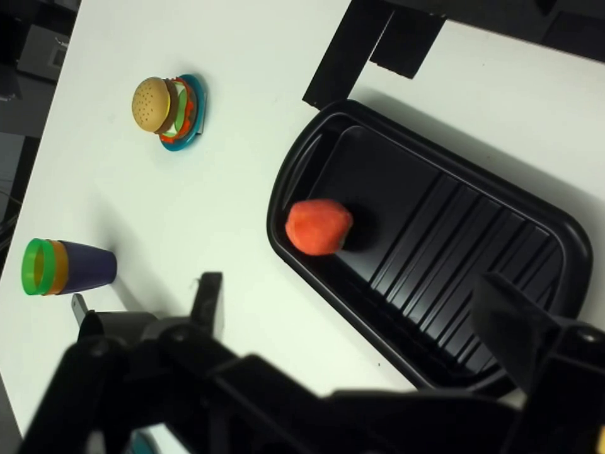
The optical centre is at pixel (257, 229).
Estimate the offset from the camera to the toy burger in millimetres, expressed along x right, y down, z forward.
-107, -152, 561
